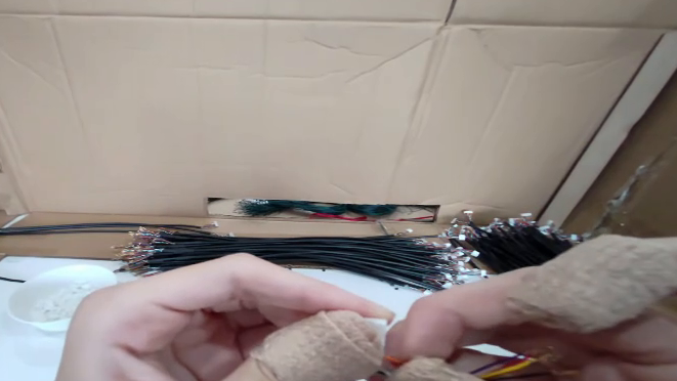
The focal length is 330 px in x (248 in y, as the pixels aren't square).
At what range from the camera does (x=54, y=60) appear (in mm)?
425

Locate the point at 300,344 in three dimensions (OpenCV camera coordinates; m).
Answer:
(-0.009, 0.050, 0.078)

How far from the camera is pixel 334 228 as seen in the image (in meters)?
0.67

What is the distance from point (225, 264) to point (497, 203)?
0.75 metres

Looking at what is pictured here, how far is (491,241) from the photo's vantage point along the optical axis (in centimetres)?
66.2

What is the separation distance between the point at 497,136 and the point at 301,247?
1.417 ft

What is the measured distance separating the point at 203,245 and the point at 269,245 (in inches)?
4.02

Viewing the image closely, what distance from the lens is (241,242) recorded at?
49.7 centimetres

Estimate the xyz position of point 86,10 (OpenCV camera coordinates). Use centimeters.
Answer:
(-34.5, -33.8, 40.1)

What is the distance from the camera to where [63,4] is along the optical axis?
1.278 ft

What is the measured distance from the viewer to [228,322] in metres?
0.11

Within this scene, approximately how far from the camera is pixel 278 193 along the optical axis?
661 mm

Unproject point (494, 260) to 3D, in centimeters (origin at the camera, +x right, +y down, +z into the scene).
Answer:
(24.4, 15.7, 62.5)

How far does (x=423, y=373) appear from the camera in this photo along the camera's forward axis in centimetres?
8.0

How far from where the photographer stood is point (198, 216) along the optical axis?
63.1 cm

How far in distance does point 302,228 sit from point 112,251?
0.34 m

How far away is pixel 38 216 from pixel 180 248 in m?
0.40

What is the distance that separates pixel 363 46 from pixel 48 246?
648 mm
